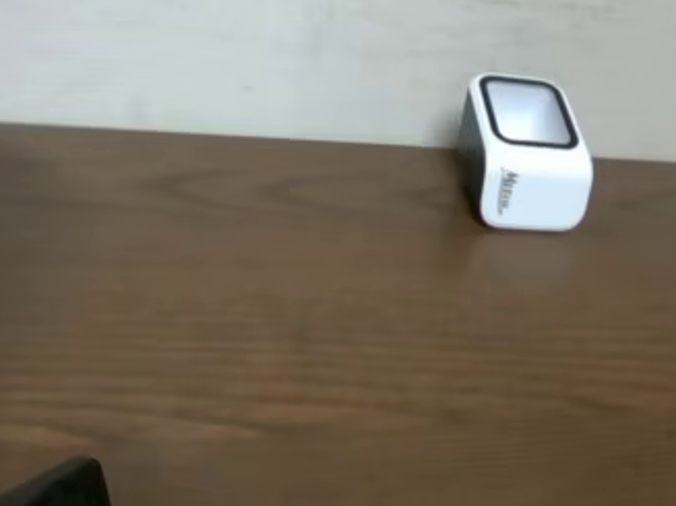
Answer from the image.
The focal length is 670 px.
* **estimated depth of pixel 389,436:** 32.7 cm.
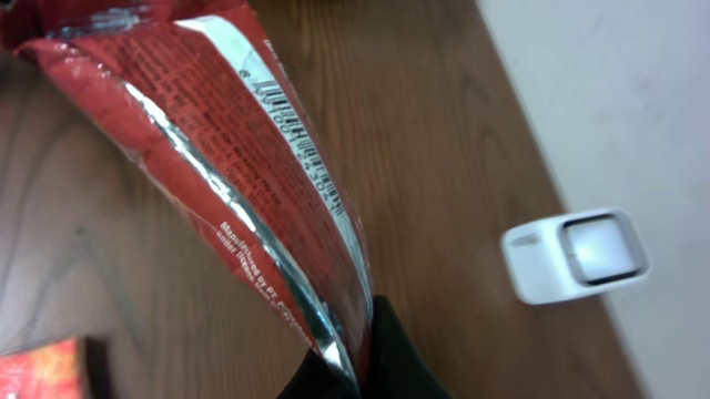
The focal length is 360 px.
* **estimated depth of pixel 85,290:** 25.8 cm.
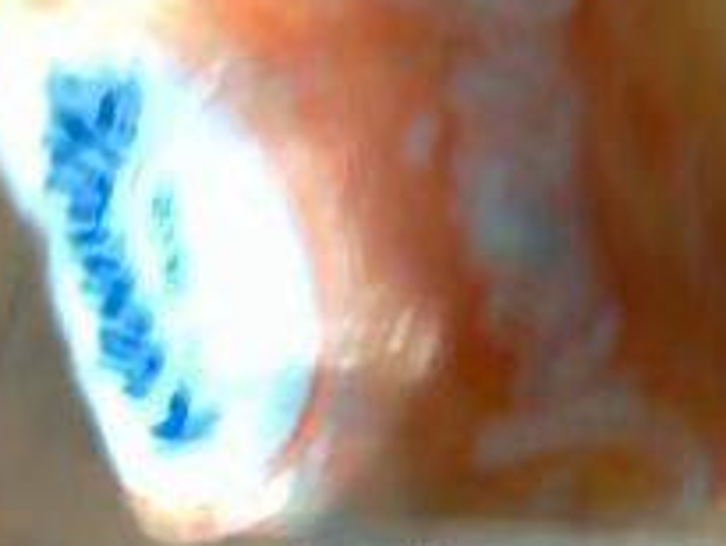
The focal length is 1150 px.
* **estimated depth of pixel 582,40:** 7.7 cm.
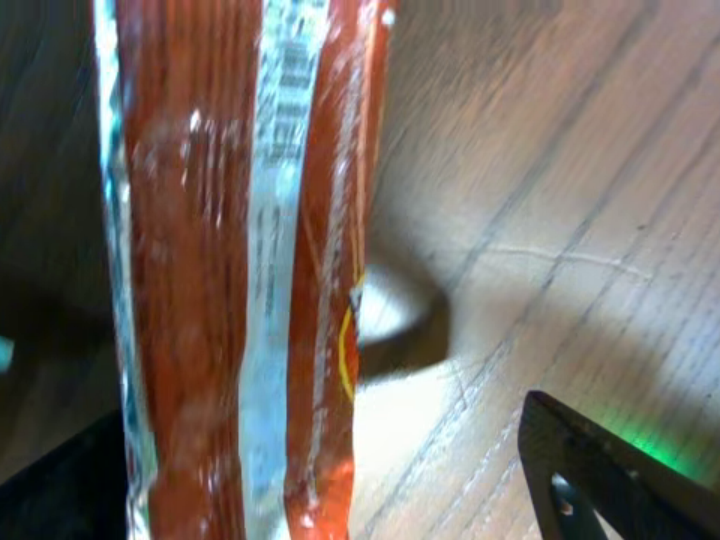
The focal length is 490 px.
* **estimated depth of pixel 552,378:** 13.1 cm.
